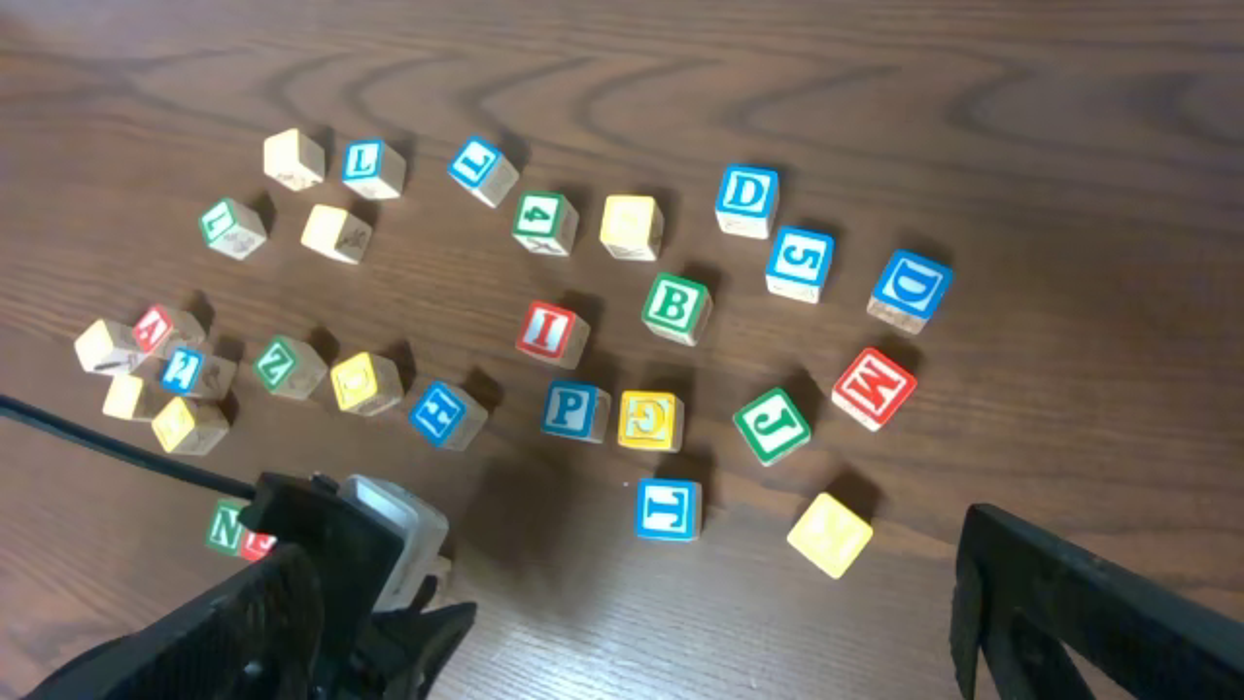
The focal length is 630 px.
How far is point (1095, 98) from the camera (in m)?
0.348
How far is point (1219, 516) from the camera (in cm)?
29.0
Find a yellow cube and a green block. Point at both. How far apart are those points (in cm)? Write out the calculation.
Yellow cube: at (830, 533), depth ≈ 30.6 cm
Green block: at (770, 424), depth ≈ 32.6 cm
Offset across the image ≈ 5.6 cm
Depth offset = 32.6 - 30.6 = 2.0 cm
Straight-line distance = sqrt(offset across the image^2 + depth offset^2) = sqrt(5.6^2 + 2.0^2) = 5.9 cm
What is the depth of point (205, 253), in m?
0.511
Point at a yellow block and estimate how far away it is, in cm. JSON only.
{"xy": [356, 387], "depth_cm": 40.4}
